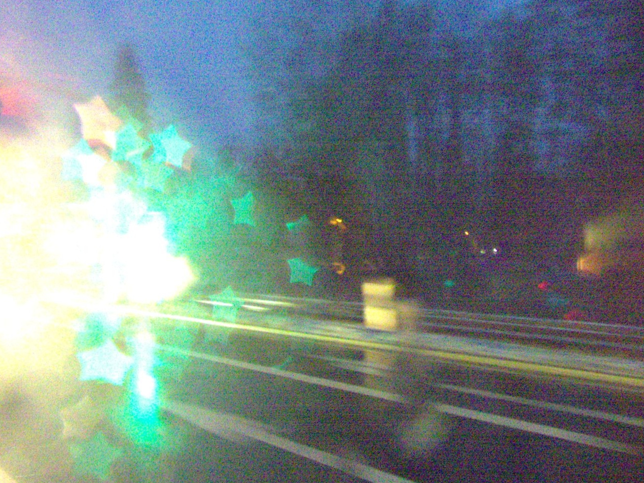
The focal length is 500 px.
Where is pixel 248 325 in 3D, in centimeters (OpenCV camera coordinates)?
(-159, 179, 1084)

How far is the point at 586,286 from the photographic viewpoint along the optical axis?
160ft

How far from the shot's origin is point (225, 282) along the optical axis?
96.4 ft

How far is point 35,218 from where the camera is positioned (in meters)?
56.0

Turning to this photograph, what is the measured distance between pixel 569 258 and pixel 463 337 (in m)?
64.4

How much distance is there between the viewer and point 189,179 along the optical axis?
73.2 meters

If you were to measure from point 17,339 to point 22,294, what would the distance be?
49.1 ft

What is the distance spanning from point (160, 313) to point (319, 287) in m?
19.6

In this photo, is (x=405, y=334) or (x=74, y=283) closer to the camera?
(x=405, y=334)

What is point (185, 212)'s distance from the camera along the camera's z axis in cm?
7135

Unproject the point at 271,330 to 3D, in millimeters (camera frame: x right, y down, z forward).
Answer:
(-1023, 1790, 10185)

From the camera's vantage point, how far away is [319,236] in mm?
33667

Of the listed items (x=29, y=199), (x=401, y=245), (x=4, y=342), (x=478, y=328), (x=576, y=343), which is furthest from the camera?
(x=29, y=199)

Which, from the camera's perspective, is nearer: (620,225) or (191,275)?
(191,275)

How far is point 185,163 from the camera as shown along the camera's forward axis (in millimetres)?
73137

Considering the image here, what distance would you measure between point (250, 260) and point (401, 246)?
1578 cm

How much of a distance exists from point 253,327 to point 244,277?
2117 cm

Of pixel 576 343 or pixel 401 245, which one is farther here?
pixel 401 245

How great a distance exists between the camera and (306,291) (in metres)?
31.6

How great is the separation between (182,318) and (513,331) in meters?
7.96

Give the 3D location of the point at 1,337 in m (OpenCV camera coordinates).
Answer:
(-6.39, 1.85, 9.90)

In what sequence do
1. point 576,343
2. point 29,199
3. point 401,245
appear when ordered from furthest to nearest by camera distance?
point 29,199
point 401,245
point 576,343

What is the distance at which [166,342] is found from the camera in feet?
49.4
